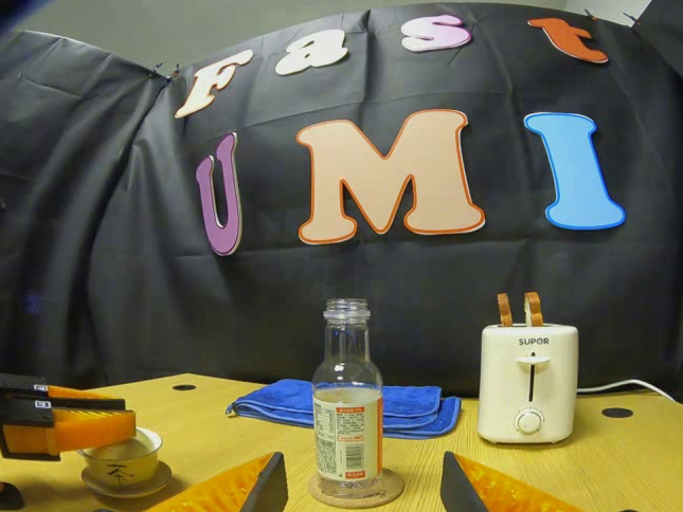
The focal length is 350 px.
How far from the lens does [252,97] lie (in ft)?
3.023

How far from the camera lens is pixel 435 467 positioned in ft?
0.952

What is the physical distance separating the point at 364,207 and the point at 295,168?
0.221 metres

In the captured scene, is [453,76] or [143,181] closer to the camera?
[453,76]

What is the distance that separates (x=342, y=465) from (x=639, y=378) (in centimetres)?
62.8

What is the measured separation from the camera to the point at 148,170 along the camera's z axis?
98.6 cm

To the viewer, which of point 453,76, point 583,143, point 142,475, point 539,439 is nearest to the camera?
point 142,475

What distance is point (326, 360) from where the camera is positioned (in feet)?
0.901

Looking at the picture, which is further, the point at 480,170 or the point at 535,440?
the point at 480,170

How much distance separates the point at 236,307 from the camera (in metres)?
0.803

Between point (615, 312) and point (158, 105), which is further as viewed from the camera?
point (158, 105)

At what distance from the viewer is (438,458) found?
0.313m

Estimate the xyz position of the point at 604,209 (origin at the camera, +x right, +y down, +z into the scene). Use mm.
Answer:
(506, -133, 512)

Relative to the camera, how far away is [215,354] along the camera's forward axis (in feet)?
2.670

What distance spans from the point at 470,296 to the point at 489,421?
0.305 metres

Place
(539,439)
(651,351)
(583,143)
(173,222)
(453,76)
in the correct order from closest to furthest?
(539,439), (651,351), (583,143), (453,76), (173,222)

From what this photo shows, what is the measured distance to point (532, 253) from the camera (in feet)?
1.853

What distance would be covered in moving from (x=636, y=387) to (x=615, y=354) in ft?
0.351

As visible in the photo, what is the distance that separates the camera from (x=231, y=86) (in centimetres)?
98.8

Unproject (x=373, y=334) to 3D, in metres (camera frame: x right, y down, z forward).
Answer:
(0.064, 0.180, 0.659)

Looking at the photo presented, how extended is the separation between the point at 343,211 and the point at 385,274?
0.184m

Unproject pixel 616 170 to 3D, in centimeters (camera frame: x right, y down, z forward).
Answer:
(55.5, -23.9, 50.8)

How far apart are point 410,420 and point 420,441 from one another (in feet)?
0.158
